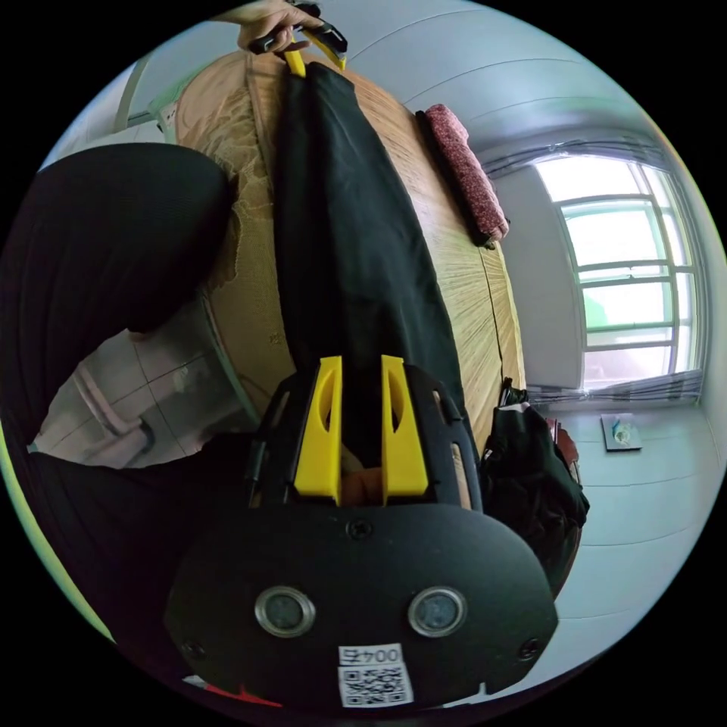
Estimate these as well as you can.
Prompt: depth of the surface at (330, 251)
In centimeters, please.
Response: 19.3 centimeters.

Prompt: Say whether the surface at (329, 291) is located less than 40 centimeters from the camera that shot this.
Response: Yes.

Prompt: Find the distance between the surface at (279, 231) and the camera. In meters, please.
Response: 0.182 meters.

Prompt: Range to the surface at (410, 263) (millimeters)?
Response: 289 millimeters.

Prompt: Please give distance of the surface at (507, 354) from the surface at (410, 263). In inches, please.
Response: 40.8 inches.

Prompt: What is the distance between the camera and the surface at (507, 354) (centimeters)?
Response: 101.9 centimeters.

